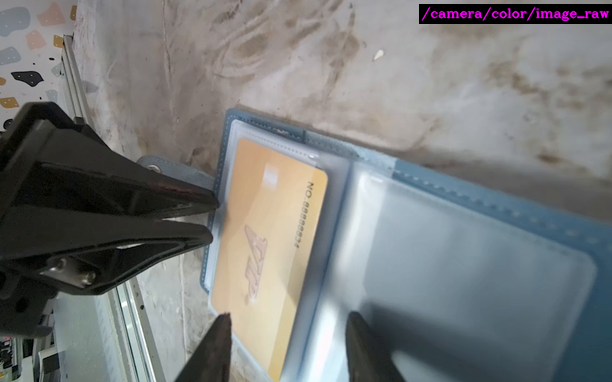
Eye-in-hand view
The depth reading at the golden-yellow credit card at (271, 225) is 0.12 m.
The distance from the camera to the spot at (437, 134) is 0.09 m.
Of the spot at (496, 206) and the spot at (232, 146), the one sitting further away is the spot at (232, 146).
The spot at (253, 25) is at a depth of 0.14 m.
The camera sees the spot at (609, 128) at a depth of 0.06 m.
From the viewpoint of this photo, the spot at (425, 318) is 0.09 m away.
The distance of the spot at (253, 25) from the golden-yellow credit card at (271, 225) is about 0.10 m.
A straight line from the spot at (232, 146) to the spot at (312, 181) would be 0.06 m long.
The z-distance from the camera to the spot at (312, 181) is 0.10 m.
